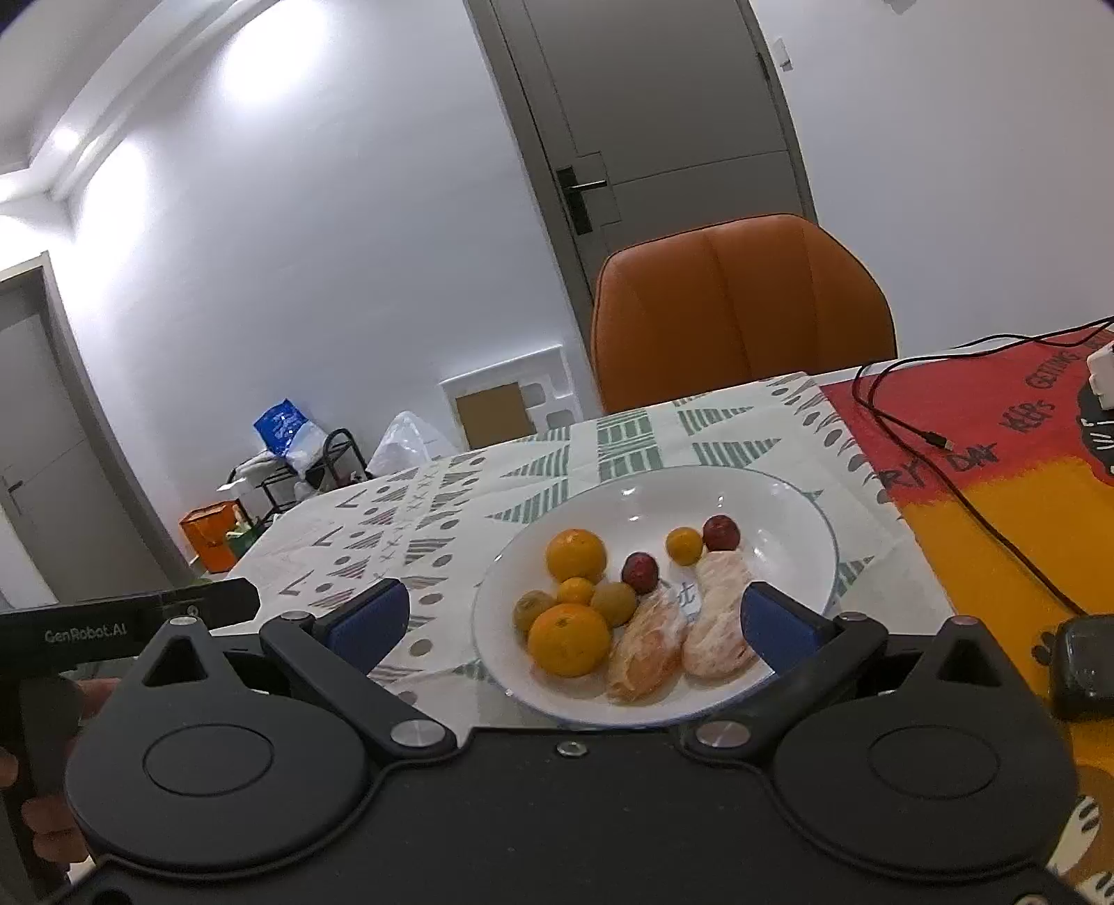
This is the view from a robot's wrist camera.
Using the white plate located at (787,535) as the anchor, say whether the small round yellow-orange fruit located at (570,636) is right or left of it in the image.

Left.

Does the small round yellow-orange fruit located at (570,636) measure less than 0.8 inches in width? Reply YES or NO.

NO.

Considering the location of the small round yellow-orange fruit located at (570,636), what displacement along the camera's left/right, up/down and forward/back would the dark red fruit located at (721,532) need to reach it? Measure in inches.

Left: 3.7 inches, down: 1.8 inches and back: 2.1 inches.

